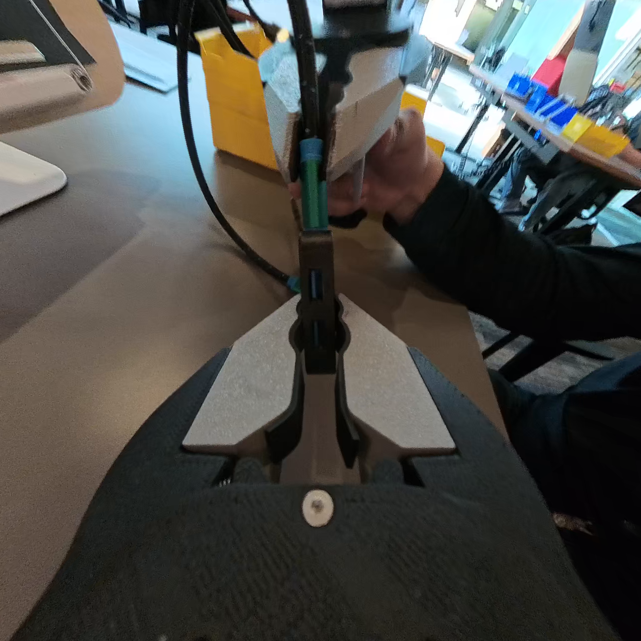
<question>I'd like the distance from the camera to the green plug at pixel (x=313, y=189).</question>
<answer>Approximately 10.5 centimetres.</answer>
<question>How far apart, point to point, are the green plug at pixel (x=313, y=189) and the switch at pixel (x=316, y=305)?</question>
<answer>Approximately 4.5 centimetres.</answer>
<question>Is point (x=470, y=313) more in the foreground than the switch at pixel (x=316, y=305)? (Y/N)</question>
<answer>N.</answer>
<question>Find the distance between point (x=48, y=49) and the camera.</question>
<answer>Approximately 17.4 centimetres.</answer>
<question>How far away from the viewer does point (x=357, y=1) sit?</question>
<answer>Approximately 16.7 centimetres.</answer>
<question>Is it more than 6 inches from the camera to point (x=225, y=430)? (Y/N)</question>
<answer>N.</answer>
